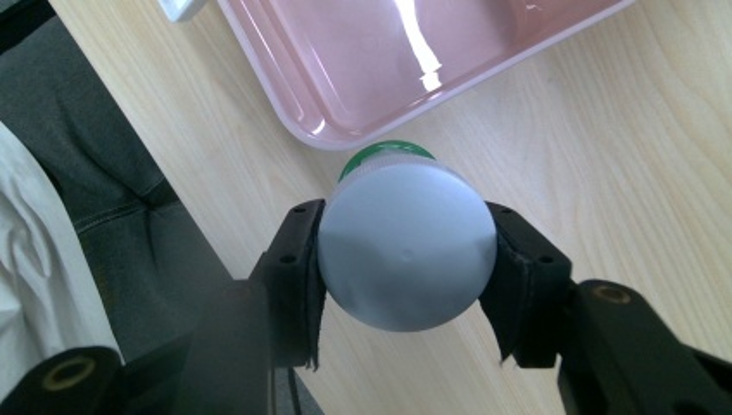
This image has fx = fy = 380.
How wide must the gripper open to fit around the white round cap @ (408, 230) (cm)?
4.0 centimetres.
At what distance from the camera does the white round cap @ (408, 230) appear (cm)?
8.3 centimetres.
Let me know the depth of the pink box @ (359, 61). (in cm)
26.2 centimetres.
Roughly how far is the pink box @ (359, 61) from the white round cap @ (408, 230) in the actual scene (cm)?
20.9 centimetres.
